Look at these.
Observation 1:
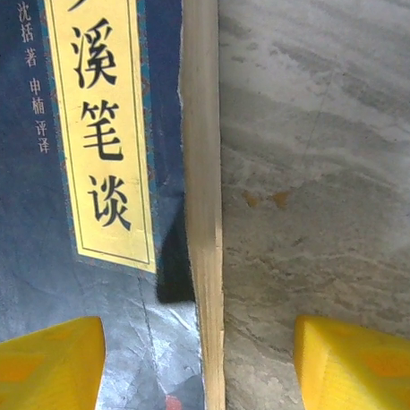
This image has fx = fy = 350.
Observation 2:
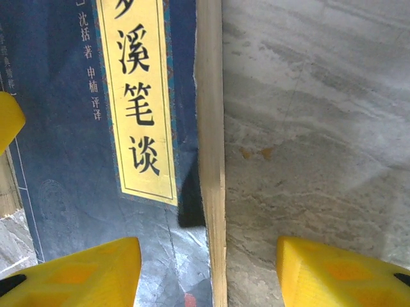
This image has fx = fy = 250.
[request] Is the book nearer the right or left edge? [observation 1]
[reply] left
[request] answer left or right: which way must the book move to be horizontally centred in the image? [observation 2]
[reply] right
